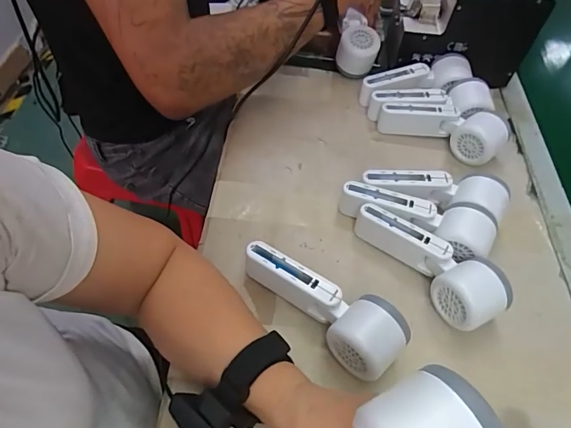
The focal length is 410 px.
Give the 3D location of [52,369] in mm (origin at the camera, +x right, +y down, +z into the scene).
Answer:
(-149, 100, 263)

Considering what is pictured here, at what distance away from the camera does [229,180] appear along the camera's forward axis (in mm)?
495

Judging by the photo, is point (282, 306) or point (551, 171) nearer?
point (282, 306)

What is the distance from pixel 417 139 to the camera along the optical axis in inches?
22.35

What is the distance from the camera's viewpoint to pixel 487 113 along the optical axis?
0.530 metres

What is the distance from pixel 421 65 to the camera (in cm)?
59.1

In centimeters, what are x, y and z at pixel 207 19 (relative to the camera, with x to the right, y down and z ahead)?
(-8.4, -21.0, 44.4)

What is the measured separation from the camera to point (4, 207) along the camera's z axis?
22.5cm

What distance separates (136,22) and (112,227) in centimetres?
21.8

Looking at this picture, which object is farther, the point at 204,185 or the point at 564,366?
the point at 204,185

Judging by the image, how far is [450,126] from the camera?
54.7cm

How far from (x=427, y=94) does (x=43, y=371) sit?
20.82 inches

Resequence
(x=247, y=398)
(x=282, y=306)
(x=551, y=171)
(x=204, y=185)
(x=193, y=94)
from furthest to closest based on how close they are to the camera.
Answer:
(x=204, y=185) → (x=551, y=171) → (x=193, y=94) → (x=282, y=306) → (x=247, y=398)

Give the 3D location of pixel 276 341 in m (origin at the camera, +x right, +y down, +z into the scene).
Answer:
(-0.007, 0.099, 0.318)

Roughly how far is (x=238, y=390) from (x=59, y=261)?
15.3 cm

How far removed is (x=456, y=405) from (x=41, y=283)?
0.252 meters

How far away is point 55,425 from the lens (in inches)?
10.01

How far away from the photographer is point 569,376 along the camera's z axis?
0.395 m

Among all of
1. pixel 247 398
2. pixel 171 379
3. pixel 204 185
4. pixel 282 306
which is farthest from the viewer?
pixel 204 185

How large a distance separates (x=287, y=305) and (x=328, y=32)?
424mm

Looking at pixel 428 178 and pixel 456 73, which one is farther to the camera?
pixel 456 73

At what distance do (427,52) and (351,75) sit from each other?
0.113 m

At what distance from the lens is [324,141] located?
21.75 inches
